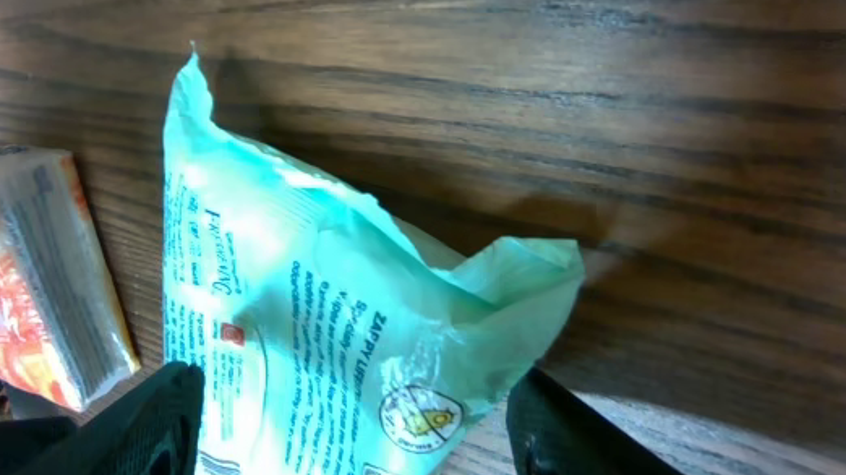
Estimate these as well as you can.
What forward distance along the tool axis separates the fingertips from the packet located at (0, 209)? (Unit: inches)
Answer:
1.9 in in the pointing direction.
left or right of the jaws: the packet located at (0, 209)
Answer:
Left, no doubt.
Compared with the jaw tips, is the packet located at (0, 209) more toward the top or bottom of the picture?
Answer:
The packet located at (0, 209) is nearer the top of the picture than the jaw tips.
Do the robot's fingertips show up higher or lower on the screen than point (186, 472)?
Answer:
The robot's fingertips are higher in the picture.
